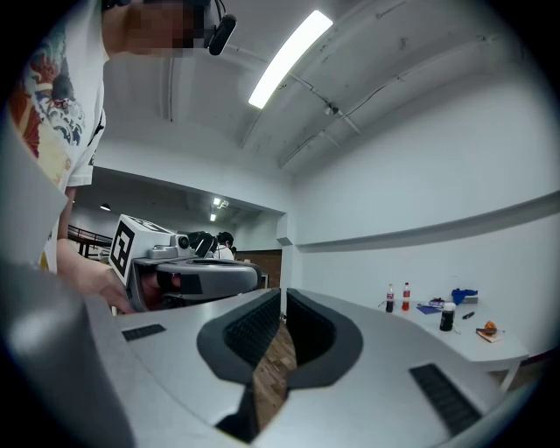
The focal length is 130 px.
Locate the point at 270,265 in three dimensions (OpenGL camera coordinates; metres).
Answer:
(-0.308, -1.143, -3.630)

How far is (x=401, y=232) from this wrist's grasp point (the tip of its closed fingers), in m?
1.658

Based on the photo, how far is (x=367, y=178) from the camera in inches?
61.03

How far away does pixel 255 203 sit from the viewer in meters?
2.482

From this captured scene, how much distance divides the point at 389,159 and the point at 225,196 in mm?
2536

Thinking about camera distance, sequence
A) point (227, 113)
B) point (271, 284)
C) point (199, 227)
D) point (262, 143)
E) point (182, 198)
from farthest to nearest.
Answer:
point (199, 227) → point (182, 198) → point (271, 284) → point (262, 143) → point (227, 113)

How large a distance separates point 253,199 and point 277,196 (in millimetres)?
557

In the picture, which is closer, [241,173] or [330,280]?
[330,280]

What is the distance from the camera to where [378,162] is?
4.664 feet

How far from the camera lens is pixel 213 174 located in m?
2.124

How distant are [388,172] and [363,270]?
4.190 ft

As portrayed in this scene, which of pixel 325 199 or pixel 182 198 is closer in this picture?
pixel 325 199

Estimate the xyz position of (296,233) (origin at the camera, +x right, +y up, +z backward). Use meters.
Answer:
(0.292, -0.168, -2.676)

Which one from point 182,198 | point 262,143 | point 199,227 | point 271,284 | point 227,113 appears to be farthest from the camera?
point 199,227

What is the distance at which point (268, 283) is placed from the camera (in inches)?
140.71

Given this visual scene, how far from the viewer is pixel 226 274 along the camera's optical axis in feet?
0.359

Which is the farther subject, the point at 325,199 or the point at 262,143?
the point at 262,143

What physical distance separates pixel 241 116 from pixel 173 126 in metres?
1.341

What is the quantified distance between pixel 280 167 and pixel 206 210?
403.3cm

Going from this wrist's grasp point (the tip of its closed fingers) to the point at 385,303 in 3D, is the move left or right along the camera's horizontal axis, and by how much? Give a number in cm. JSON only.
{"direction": "right", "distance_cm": 106.6}

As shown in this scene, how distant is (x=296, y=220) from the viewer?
275.2cm

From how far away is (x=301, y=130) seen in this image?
211.9 centimetres

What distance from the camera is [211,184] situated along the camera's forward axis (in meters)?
2.081

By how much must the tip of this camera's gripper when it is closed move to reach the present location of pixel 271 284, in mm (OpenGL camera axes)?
(-265, -1564, -3293)

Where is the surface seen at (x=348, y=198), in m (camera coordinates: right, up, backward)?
(0.955, 0.382, -1.763)

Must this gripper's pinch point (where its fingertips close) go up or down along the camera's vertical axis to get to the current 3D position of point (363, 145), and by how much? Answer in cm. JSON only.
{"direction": "up", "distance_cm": 123.6}

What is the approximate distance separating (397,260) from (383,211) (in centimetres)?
58.7
